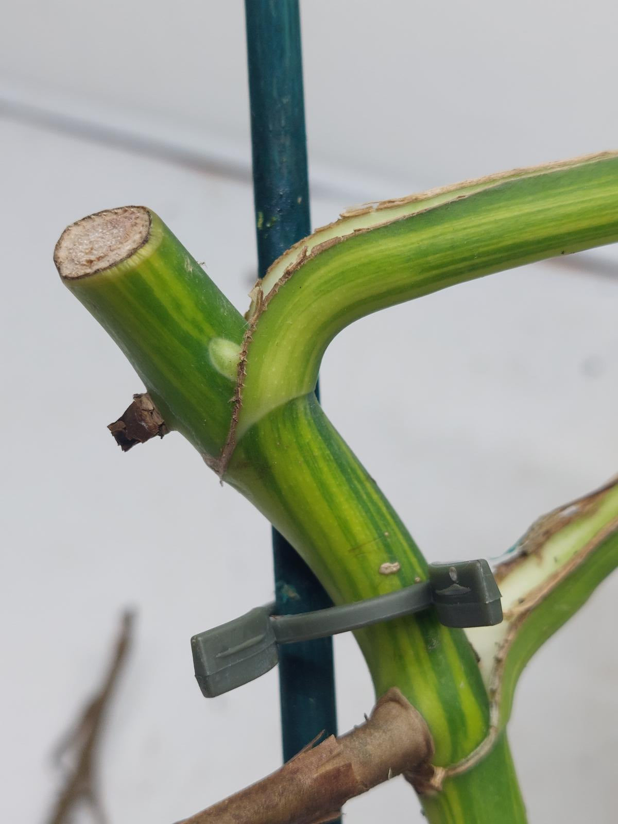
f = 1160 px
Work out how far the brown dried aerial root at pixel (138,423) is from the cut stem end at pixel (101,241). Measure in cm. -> ~3.1 cm
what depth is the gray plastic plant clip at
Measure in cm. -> ~19.5 cm
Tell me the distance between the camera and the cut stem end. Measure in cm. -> ~18.7 cm
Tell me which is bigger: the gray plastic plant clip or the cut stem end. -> the gray plastic plant clip
